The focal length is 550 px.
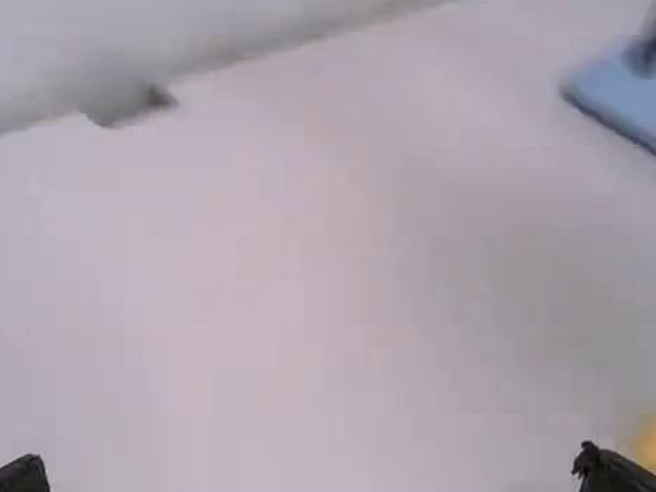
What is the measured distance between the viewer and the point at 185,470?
23.7 centimetres

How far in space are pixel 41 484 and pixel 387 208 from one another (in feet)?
1.057

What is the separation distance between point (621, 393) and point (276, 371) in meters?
0.203

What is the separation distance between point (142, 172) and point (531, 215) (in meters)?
0.284

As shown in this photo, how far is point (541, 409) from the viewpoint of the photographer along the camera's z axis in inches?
11.71

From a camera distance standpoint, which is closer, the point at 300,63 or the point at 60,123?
the point at 60,123

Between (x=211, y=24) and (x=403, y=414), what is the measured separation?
14.36 inches

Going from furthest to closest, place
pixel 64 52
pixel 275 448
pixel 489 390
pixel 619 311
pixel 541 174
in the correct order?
pixel 541 174 > pixel 64 52 > pixel 619 311 > pixel 489 390 > pixel 275 448

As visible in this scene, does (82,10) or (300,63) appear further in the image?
(300,63)

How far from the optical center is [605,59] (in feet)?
2.116

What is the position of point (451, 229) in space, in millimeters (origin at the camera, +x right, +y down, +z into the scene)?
(87, -11, 388)

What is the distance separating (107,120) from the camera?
15.88 inches

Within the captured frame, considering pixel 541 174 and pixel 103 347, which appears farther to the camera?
pixel 541 174

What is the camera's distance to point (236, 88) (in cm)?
46.1

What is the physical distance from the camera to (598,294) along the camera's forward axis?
0.370m

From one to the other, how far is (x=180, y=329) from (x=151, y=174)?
12.9 cm

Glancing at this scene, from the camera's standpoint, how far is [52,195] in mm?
339

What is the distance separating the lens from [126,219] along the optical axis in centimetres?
33.6

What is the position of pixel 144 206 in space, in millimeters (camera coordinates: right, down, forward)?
(-117, -25, 346)

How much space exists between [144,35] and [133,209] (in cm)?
17.0

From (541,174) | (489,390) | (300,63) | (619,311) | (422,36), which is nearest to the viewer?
(489,390)

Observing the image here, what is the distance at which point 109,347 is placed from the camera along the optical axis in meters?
0.273

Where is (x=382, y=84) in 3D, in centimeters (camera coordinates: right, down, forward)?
(4.9, -14.7, 51.0)
